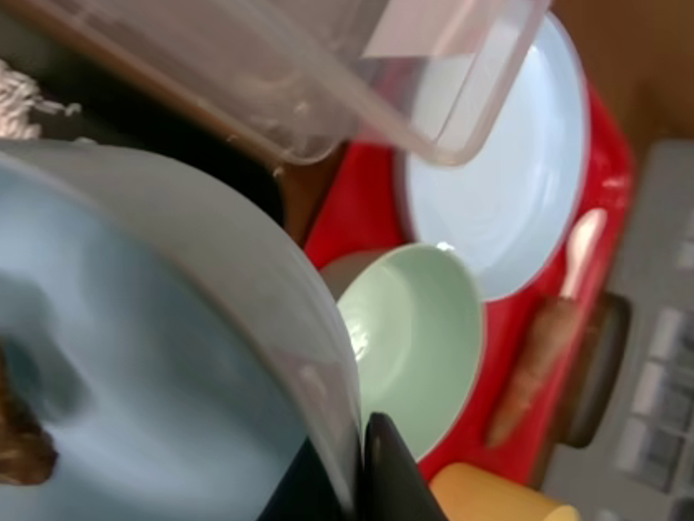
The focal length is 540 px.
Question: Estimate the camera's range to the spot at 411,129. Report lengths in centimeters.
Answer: 16.7 cm

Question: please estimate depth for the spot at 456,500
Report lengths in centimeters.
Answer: 36.4 cm

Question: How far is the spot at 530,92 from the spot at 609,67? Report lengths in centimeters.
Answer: 12.1 cm

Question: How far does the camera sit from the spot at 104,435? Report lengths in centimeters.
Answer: 13.0 cm

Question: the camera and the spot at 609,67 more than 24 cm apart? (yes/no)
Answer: Yes

